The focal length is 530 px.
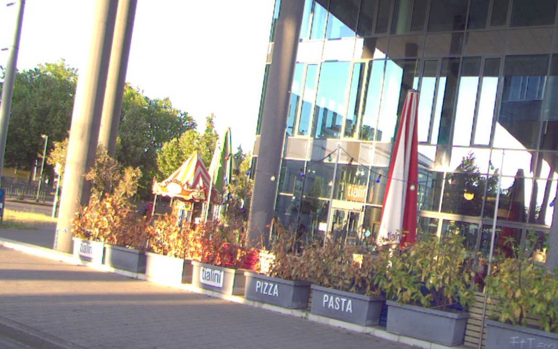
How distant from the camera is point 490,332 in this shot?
602cm

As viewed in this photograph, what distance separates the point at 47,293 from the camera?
25.7ft

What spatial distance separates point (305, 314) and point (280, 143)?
6.03 m

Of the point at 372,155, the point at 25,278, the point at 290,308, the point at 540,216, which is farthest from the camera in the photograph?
the point at 540,216

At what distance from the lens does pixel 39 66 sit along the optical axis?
7924cm

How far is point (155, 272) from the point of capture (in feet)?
33.0

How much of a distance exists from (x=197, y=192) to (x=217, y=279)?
4.18 metres

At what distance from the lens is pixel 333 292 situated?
7.51 meters

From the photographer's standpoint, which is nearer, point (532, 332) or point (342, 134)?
point (532, 332)

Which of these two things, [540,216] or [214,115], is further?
[540,216]

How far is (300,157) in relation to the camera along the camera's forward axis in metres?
19.7

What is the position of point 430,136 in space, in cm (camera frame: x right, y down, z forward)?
(474, -116, 1636)

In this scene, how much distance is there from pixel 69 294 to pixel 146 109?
73432mm

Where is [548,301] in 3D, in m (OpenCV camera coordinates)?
(3.13, 1.41, 5.70)

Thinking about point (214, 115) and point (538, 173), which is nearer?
point (538, 173)

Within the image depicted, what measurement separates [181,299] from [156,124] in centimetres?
7379

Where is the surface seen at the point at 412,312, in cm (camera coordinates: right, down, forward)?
(173, 173, 667)

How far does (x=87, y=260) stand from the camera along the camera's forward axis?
11.5m

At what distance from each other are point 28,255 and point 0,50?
11172 millimetres

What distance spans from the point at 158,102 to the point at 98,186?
69.7 meters

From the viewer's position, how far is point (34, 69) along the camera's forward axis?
73.7 m

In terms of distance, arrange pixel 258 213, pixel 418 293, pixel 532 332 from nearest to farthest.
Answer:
1. pixel 532 332
2. pixel 418 293
3. pixel 258 213

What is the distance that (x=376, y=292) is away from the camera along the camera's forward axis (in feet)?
24.0
